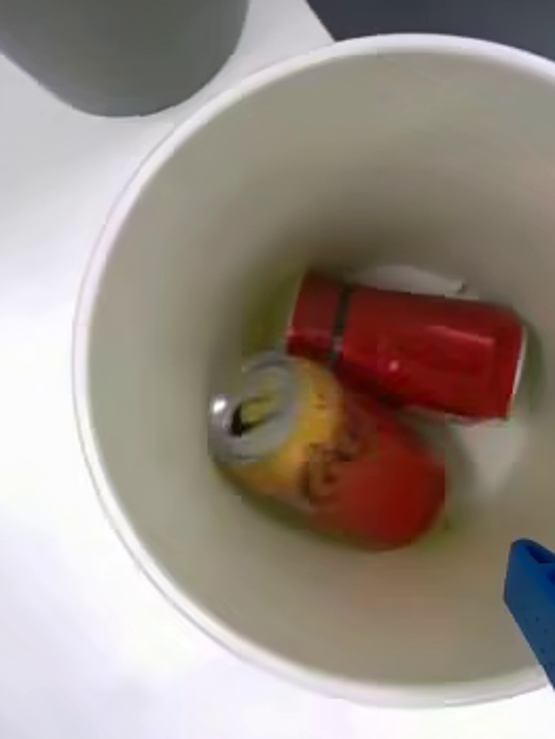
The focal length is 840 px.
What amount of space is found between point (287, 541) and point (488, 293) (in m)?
0.17

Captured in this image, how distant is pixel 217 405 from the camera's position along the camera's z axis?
393 mm

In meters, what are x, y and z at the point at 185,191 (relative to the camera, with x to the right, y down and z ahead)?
(-0.034, -0.066, 0.303)

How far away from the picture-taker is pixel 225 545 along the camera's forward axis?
0.33 metres

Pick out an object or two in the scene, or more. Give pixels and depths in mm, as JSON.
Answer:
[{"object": "green bin", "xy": [153, 496], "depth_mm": 298}, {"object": "can", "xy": [327, 449], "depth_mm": 379}]

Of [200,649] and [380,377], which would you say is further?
[200,649]

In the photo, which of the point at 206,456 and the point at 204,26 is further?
the point at 204,26

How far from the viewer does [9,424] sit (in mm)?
525

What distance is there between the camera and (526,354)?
1.506 ft

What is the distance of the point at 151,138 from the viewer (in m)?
0.54

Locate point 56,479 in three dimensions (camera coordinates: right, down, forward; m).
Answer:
(-0.139, 0.069, 0.517)

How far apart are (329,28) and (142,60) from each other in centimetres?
16.6

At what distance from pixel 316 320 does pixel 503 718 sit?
24.4cm

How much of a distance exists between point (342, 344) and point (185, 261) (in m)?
0.12

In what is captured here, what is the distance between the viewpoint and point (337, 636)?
29.0cm

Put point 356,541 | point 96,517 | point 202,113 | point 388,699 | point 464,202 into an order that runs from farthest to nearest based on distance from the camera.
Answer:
point 96,517
point 356,541
point 464,202
point 202,113
point 388,699

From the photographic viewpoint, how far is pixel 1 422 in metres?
0.53

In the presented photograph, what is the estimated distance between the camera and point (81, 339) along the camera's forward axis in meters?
0.28
